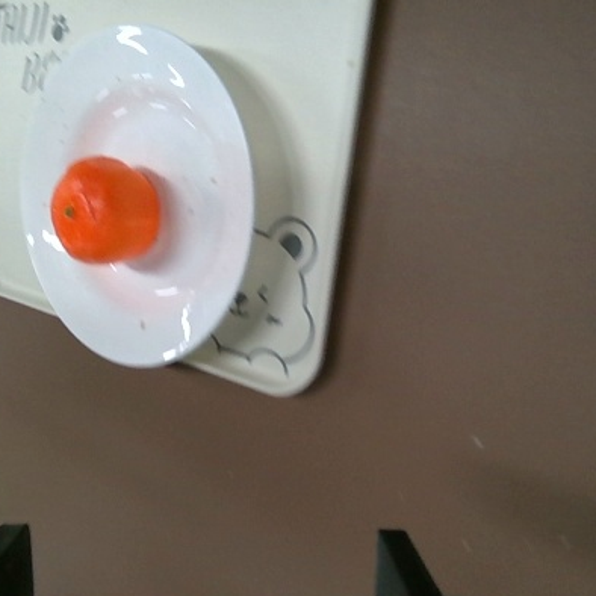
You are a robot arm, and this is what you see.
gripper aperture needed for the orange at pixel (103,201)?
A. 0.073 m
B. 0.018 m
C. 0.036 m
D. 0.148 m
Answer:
A. 0.073 m
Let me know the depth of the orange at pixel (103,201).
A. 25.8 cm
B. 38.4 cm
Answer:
B. 38.4 cm
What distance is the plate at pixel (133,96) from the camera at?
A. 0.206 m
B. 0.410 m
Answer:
B. 0.410 m
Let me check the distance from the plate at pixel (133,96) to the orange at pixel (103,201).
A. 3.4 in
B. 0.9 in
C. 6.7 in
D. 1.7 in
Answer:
A. 3.4 in
